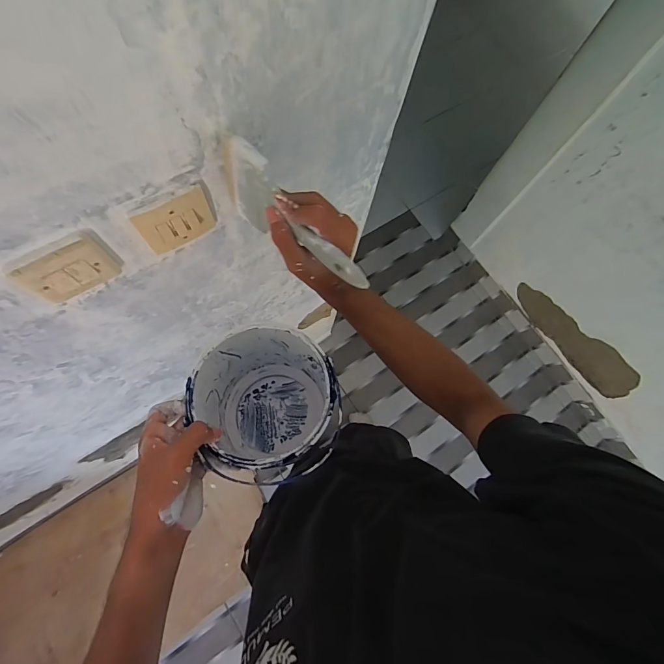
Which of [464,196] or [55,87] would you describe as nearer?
[55,87]

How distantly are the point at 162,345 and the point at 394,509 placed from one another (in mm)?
528

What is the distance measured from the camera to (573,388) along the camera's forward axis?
177.1cm

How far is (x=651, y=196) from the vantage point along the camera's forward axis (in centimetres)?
106.2

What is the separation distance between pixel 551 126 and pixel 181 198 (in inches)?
51.25

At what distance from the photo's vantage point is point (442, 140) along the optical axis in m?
2.07

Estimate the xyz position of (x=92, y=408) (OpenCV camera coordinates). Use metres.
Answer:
(-0.493, 0.158, 0.748)

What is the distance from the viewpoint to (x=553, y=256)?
4.863 feet

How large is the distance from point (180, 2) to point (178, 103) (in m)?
0.07

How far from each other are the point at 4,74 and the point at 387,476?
1.664 ft

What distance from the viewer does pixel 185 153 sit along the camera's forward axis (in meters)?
0.34

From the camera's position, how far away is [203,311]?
66.2 cm

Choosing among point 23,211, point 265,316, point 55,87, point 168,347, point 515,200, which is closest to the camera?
point 55,87

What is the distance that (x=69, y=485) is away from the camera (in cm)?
120.4

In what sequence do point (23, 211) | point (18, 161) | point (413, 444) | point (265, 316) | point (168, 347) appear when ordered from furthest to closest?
point (413, 444) > point (265, 316) > point (168, 347) > point (23, 211) > point (18, 161)

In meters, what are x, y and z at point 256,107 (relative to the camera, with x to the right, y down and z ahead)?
(-0.072, -0.213, 0.344)

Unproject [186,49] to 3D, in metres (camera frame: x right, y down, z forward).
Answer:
(-0.106, -0.206, 0.265)

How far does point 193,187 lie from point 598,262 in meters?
1.49

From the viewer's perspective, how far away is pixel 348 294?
0.45 meters

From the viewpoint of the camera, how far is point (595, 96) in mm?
1026

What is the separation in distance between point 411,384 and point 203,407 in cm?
26.1

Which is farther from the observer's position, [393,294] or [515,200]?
[393,294]

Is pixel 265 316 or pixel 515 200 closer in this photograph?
pixel 265 316
